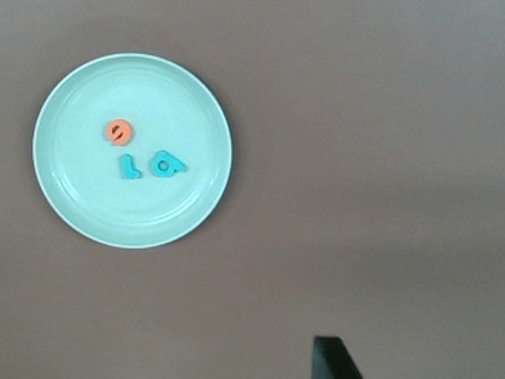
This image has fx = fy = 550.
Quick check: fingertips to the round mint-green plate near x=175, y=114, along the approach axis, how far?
Approx. 40.0 centimeters

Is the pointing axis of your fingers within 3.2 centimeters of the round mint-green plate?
No

